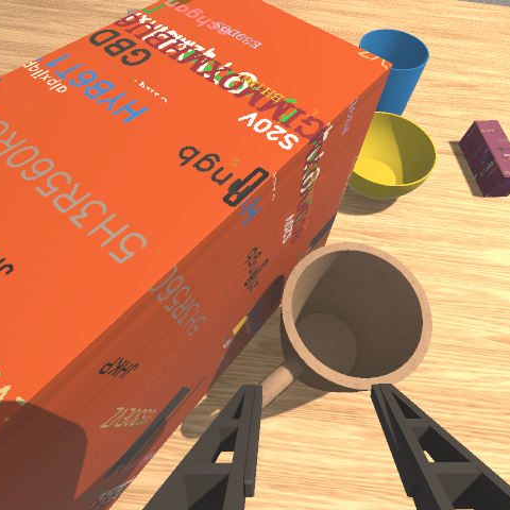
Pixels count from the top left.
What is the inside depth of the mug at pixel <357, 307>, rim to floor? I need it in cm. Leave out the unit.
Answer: 9
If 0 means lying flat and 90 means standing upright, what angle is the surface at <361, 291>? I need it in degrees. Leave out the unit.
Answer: 87
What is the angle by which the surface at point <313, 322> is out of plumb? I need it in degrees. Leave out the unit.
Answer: 90
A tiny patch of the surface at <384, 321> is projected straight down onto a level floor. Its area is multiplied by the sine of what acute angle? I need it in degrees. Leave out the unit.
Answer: 4
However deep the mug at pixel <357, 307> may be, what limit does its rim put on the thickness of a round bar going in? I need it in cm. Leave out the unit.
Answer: 6
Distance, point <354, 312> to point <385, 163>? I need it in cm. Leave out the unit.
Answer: 18
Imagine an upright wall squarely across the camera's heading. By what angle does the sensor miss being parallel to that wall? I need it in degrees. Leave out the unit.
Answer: 63
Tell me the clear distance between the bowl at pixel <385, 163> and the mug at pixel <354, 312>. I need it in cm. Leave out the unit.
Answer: 10
